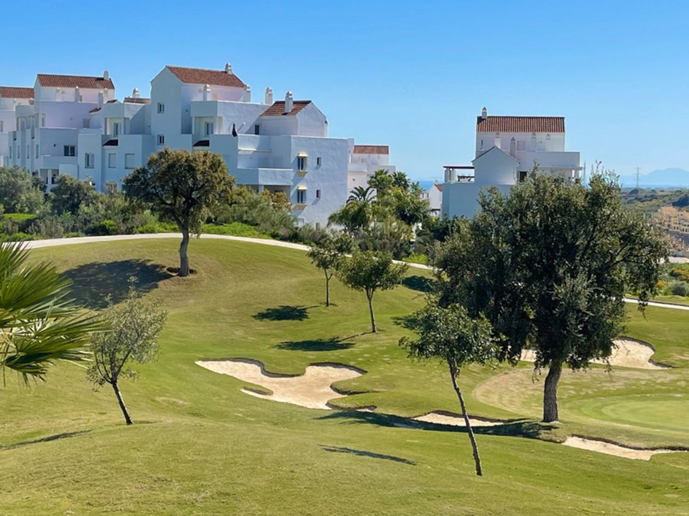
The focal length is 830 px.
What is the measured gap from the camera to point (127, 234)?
7158cm

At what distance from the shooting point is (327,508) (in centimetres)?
1776

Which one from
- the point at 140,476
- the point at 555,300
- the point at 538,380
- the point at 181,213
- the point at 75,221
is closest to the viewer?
the point at 140,476

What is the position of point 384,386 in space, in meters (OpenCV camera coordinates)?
(1.91, 6.11, 39.59)

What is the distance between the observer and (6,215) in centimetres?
8130

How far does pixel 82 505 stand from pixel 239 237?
56208mm

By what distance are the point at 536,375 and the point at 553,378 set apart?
8.59 metres

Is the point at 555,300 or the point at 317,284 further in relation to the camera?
the point at 317,284

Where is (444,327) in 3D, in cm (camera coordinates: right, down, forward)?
(288, 199, 2361)

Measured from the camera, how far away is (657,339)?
51646 millimetres

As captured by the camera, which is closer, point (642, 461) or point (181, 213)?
point (642, 461)

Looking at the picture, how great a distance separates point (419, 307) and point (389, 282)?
664 centimetres

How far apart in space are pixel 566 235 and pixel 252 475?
18184 mm

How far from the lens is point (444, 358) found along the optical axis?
24.4m

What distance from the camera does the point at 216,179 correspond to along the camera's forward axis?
58596 mm

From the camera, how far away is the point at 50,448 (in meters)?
22.0

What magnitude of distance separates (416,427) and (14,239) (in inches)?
800

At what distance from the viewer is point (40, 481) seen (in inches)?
747

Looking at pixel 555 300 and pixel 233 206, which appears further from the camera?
pixel 233 206

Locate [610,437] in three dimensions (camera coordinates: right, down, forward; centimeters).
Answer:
(980, 662, 3007)

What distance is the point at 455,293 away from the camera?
3407 centimetres

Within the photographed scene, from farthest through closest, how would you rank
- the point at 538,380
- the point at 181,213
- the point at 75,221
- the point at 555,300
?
1. the point at 75,221
2. the point at 181,213
3. the point at 538,380
4. the point at 555,300

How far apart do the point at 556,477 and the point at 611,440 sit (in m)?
7.12
